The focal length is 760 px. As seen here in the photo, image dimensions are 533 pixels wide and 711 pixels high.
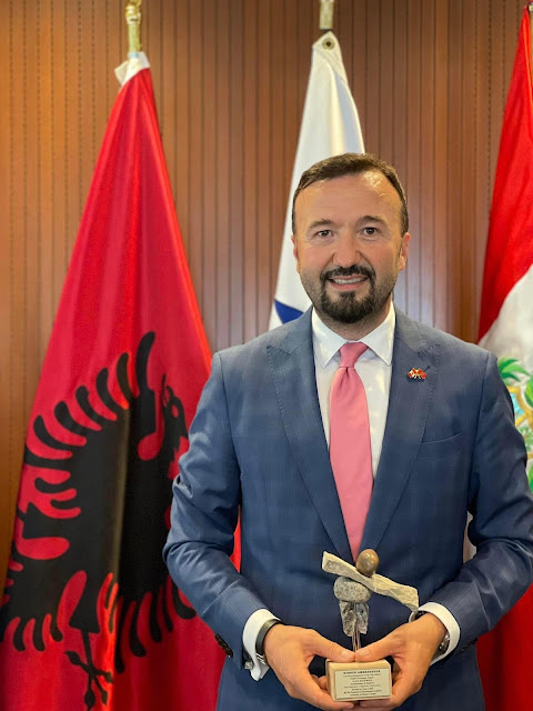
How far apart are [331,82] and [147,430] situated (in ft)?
3.62

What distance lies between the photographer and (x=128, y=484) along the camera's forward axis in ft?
6.90

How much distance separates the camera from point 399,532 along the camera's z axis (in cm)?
138

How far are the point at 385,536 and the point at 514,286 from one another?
3.15 ft

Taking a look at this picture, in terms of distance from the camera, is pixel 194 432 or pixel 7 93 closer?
pixel 194 432

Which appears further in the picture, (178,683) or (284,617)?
(178,683)

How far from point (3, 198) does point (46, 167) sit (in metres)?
0.16

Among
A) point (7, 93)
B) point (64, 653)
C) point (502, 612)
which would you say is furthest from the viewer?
point (7, 93)

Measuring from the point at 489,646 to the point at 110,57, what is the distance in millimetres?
2087

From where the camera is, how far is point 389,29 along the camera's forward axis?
2416mm

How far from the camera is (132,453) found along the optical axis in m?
2.10

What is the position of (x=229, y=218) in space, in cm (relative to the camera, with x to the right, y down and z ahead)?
(-12, -44, 245)

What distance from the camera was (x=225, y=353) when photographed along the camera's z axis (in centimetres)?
157

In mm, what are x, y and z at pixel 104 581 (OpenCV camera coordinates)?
(-426, 596, 2018)

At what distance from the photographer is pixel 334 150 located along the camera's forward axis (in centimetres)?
216

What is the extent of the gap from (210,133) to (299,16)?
0.46 meters

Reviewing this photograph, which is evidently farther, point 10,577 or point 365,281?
point 10,577

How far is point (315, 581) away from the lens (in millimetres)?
1397

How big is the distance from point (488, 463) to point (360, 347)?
33 cm

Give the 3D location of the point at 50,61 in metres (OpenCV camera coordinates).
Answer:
(-0.68, -0.92, 2.40)

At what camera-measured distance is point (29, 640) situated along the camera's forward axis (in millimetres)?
2008

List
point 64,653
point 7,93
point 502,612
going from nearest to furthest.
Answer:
point 502,612, point 64,653, point 7,93

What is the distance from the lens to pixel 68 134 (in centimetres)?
241
